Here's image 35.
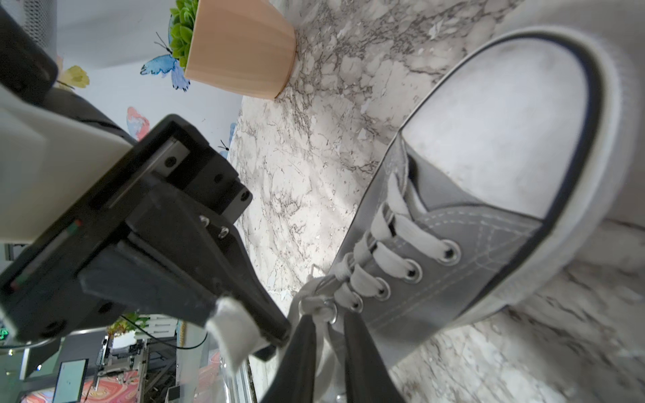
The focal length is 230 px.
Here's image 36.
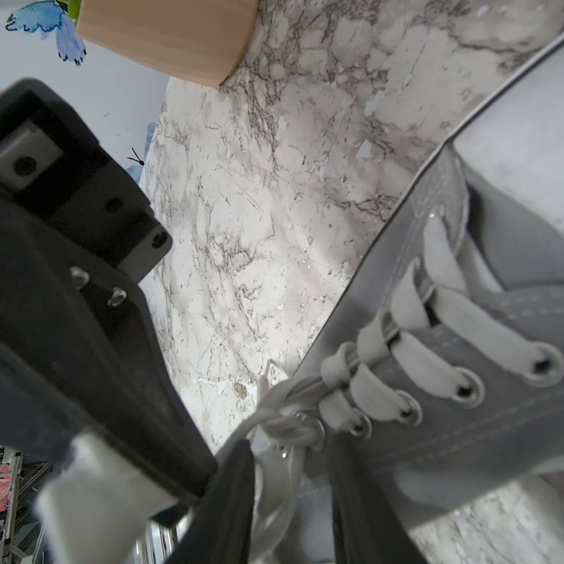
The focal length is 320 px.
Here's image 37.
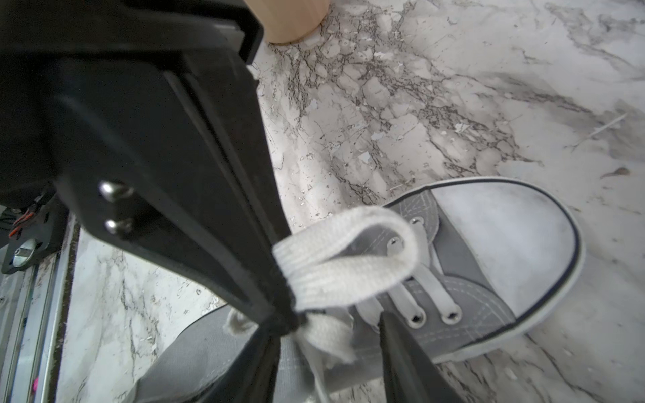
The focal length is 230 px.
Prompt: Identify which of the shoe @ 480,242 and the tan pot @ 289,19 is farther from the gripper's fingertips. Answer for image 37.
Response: tan pot

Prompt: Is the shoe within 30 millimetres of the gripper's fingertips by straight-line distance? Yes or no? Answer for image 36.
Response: no

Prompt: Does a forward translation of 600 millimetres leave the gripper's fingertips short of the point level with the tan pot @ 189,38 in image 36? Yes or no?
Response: no

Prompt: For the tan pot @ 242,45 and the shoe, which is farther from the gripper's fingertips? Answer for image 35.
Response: tan pot

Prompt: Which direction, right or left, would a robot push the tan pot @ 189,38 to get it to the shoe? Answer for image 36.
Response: right

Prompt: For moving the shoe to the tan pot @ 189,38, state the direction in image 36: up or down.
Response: up

